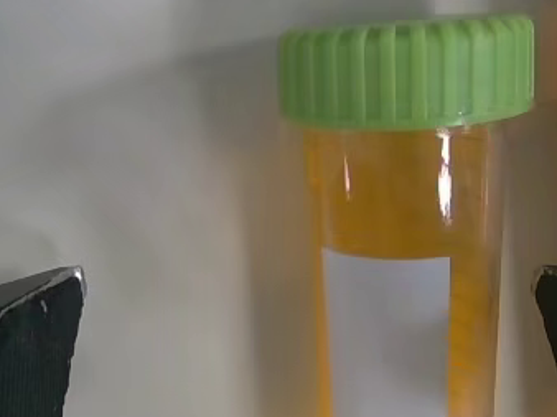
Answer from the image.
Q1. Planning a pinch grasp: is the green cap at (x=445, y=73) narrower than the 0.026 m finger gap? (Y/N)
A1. Y.

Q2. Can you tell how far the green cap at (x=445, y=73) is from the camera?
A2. It's roughly 83 mm from the lens.

